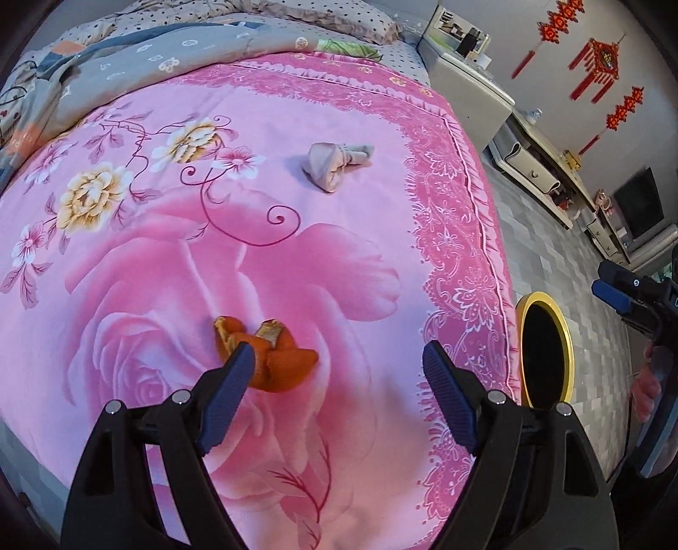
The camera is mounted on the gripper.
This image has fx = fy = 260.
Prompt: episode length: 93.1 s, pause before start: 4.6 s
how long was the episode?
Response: 93.1 s

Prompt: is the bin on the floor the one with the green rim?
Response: no, its rim is yellow

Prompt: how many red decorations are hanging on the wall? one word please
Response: three

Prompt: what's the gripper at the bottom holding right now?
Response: it isn't holding anything, its jaws are open and empty.

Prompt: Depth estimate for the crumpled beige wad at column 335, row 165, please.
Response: About 277 mm from the camera.

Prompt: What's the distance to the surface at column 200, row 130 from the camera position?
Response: Somewhere near 268 mm.

